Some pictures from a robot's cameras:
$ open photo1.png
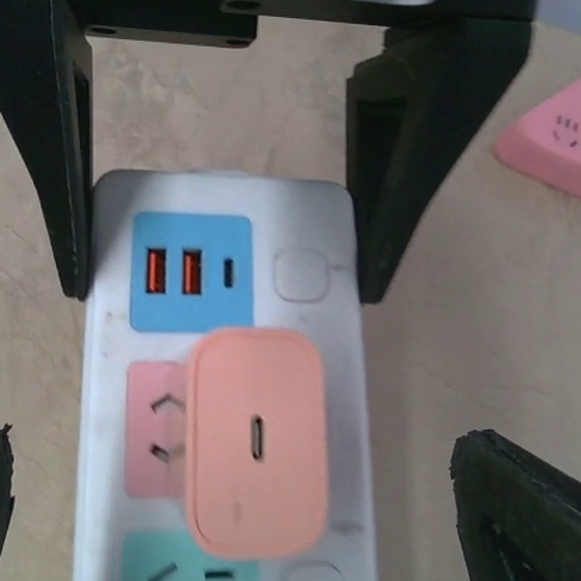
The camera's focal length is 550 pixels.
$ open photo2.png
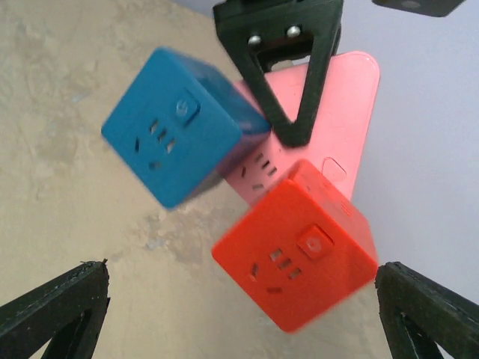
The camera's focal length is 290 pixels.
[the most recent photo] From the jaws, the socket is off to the right as seen in the photo.
